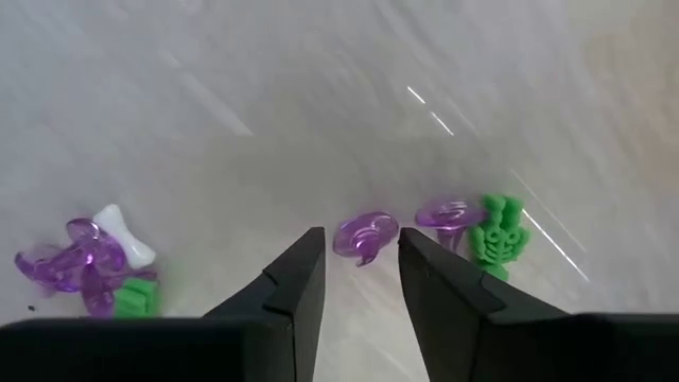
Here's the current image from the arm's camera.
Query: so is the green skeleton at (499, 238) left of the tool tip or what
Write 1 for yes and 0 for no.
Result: 0
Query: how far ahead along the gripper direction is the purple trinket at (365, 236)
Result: about 0.013 metres
